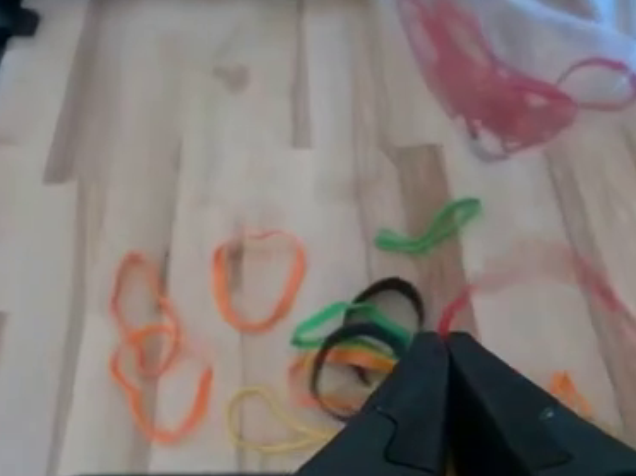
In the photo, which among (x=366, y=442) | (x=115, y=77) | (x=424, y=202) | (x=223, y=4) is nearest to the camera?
(x=366, y=442)

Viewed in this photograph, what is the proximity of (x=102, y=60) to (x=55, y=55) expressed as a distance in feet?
0.118

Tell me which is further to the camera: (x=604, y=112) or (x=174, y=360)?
(x=604, y=112)

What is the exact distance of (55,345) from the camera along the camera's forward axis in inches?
12.81

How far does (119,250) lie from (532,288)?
0.251 metres

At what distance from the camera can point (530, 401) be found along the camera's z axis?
71 millimetres

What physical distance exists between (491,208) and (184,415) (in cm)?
22.0

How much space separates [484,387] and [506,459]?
1.4cm

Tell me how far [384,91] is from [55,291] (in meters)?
0.255

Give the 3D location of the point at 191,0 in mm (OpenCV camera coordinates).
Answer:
(-102, -195, 483)

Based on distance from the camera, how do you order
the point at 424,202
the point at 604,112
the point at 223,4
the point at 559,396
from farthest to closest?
the point at 223,4, the point at 604,112, the point at 424,202, the point at 559,396

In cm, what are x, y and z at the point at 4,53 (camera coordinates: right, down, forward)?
(-23.2, -13.8, 45.8)

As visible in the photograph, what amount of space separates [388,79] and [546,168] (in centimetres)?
13.6

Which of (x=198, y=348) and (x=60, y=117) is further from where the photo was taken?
(x=60, y=117)

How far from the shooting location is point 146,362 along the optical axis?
1.033 ft

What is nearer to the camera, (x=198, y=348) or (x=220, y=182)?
(x=198, y=348)

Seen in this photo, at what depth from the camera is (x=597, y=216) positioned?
0.343 m

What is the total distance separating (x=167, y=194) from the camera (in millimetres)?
376

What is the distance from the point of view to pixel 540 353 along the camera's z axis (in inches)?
11.71

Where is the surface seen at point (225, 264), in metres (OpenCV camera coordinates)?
(-0.054, 0.016, 0.345)

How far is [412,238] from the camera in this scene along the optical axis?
34.5 cm

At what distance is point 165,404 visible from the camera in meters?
0.301

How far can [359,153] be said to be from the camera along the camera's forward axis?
0.385 metres
